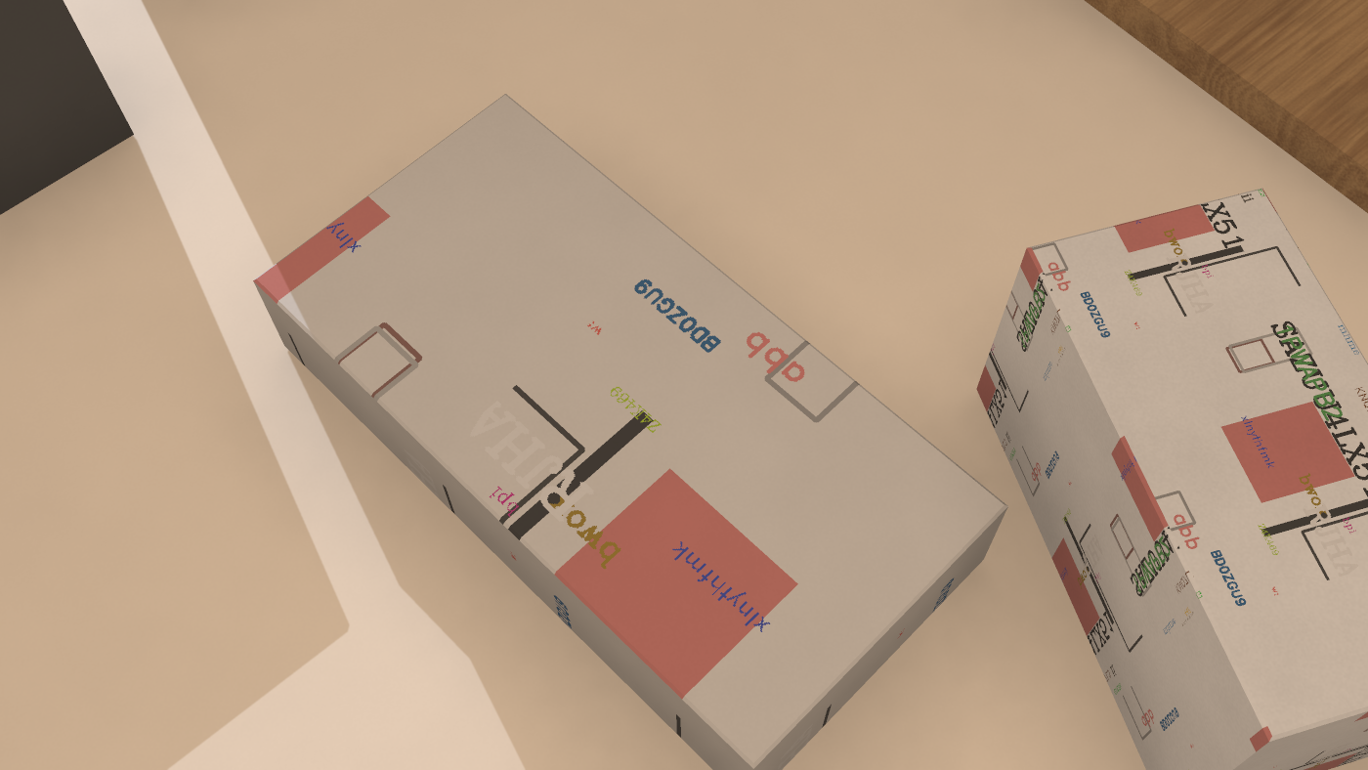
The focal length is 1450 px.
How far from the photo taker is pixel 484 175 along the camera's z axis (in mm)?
406

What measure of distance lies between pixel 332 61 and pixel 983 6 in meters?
0.22

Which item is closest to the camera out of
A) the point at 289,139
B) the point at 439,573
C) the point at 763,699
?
the point at 763,699

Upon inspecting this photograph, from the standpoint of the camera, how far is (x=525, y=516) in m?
0.36

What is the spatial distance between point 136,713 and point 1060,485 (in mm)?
242

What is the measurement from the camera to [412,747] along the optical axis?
36.5 cm

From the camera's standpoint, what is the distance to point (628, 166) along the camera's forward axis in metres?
0.45

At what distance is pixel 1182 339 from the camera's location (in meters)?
0.34

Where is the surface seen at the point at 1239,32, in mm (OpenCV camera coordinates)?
(175, -111, 459)

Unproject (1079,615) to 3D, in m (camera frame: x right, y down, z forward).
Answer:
(0.103, 0.060, 0.379)

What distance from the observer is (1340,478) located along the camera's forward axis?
0.32 meters

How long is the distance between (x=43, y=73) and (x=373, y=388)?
0.15 m

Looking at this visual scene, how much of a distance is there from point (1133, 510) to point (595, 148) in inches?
8.23

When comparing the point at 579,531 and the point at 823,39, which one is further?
the point at 823,39

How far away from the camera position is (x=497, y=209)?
401 mm

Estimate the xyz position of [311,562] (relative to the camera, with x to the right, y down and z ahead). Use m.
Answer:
(-0.100, 0.048, 0.390)

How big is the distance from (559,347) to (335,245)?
70 millimetres

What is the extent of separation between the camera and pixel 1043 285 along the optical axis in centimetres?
34.7

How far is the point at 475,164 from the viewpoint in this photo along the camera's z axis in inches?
16.07

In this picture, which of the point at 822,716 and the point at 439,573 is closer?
the point at 822,716

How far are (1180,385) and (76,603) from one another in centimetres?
28.5

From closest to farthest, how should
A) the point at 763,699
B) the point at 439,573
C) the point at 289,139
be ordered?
the point at 763,699 < the point at 439,573 < the point at 289,139
